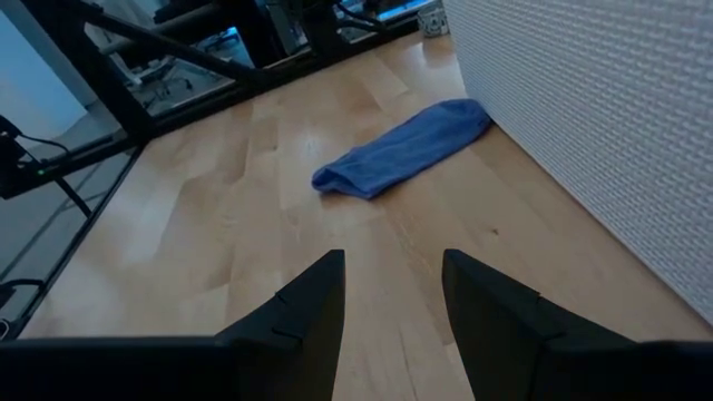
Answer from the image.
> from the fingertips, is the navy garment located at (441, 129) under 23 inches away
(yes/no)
Yes.
